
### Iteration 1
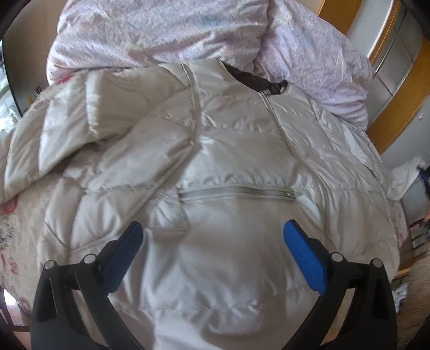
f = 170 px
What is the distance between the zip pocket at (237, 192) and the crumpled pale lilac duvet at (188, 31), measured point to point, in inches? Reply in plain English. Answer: The zip pocket at (237, 192) and the crumpled pale lilac duvet at (188, 31) sit about 15.3 inches from each other.
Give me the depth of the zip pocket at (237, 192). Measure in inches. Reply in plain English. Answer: The image puts the zip pocket at (237, 192) at a depth of 5.6 inches.

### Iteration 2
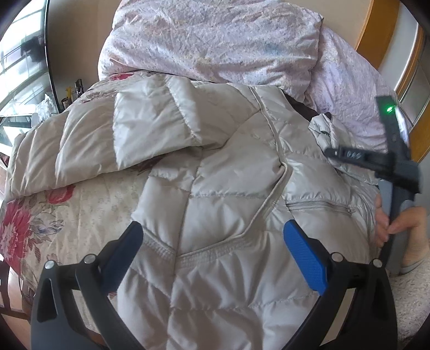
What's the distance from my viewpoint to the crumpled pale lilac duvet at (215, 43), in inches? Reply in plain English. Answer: From the look of it, the crumpled pale lilac duvet at (215, 43) is 13.4 inches from the camera.
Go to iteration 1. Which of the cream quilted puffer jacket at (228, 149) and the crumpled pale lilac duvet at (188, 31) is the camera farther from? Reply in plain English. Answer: Of the cream quilted puffer jacket at (228, 149) and the crumpled pale lilac duvet at (188, 31), the one sitting further away is the crumpled pale lilac duvet.
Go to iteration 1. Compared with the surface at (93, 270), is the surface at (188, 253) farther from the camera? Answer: Yes

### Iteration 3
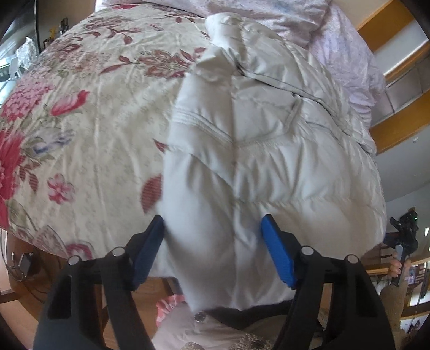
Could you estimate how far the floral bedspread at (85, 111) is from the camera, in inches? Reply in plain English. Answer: The distance from the camera to the floral bedspread at (85, 111) is 4.6 inches.
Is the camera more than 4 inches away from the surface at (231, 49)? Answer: Yes
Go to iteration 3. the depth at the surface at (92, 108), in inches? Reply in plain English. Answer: From the look of it, the surface at (92, 108) is 4.8 inches from the camera.
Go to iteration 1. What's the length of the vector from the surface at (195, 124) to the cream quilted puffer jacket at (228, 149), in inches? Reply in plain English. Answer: The distance from the surface at (195, 124) to the cream quilted puffer jacket at (228, 149) is 2.9 inches.

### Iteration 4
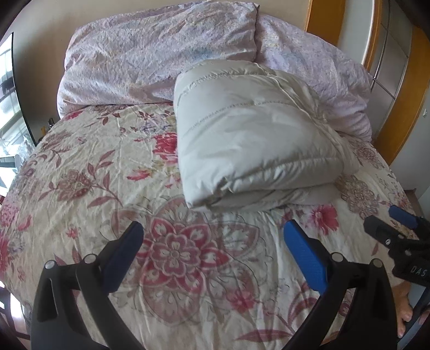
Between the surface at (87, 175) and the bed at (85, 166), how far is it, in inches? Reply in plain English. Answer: From the bed at (85, 166) to the surface at (87, 175) it is 1.0 inches.
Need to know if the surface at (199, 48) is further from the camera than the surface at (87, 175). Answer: Yes
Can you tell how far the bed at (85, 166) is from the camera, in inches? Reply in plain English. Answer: The z-distance from the camera to the bed at (85, 166) is 9.2 inches.
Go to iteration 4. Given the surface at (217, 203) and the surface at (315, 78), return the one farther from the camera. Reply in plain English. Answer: Between the surface at (217, 203) and the surface at (315, 78), the one lying at greater depth is the surface at (315, 78).
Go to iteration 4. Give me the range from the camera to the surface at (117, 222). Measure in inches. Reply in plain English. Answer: From the look of it, the surface at (117, 222) is 7.2 inches from the camera.
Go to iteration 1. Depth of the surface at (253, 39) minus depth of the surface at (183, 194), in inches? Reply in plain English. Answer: From the camera, the surface at (253, 39) is more distant than the surface at (183, 194) by 7.5 inches.
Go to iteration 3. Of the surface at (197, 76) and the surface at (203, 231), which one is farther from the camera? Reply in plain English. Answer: From the camera's viewpoint, the farther of the surface at (203, 231) and the surface at (197, 76) is the surface at (197, 76).
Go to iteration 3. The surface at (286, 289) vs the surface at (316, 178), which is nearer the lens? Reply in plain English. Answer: Of the surface at (286, 289) and the surface at (316, 178), nearest the camera position is the surface at (286, 289).
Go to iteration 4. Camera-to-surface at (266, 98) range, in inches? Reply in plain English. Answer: The range from the camera to the surface at (266, 98) is 7.8 inches.
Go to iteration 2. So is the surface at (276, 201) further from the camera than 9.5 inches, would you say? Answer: No
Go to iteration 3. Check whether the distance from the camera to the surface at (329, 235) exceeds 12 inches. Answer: No
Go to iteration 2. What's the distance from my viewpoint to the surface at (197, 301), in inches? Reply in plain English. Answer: The distance between the lens and the surface at (197, 301) is 4.0 inches.
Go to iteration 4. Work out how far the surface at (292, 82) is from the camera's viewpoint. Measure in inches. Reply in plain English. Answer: The camera is separated from the surface at (292, 82) by 10.6 inches.
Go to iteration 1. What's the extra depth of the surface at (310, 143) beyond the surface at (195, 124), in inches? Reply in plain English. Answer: Subtracting the depth of the surface at (195, 124) from that of the surface at (310, 143) gives 2.5 inches.
